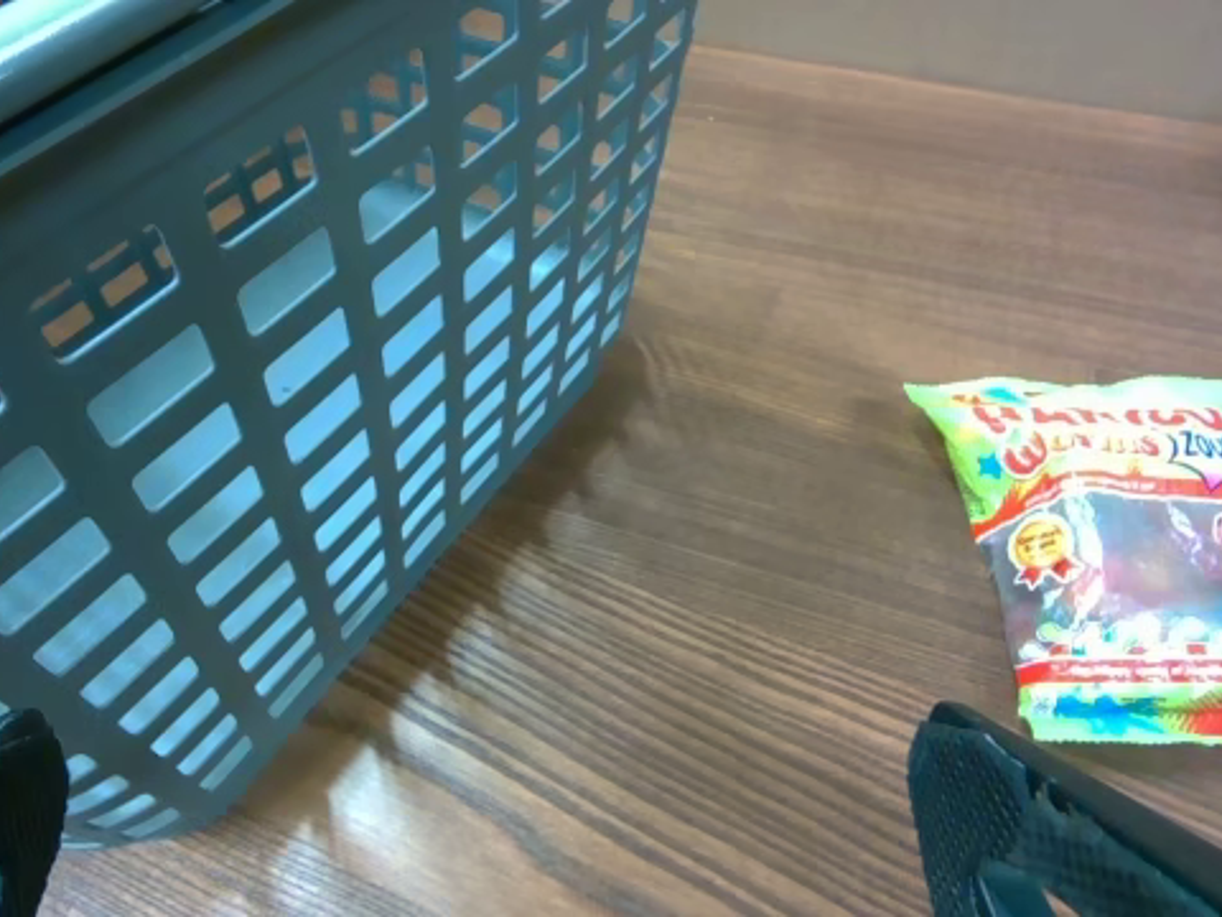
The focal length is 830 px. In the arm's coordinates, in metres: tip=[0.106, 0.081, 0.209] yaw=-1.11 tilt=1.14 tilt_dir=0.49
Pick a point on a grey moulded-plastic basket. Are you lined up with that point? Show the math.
Grey moulded-plastic basket: pixel (148, 449)
Spot straight below the gripper: below the image
Gap right in the image ~ -0.070 m
Gap up in the image ~ 0.071 m
Image right, in the arm's axes = (cos(yaw), sin(yaw)) = (cos(-1.11), sin(-1.11)) = (0.445, -0.896)
Image up, in the arm's axes = (-sin(yaw), cos(yaw)) = (0.896, 0.445)
Move = gap right * image right + gap up * image up = -0.070 * (0.445, -0.896) + 0.071 * (0.896, 0.445) = (0.032, 0.094) m
Target = tip + move = (0.106, 0.081) + (0.032, 0.094) = (0.138, 0.175) m
Distance to move = sqrt(0.032**2 + 0.094**2) = 0.099 m
Lined up (within 0.02 m)? 0.099 >= 0.02, so no
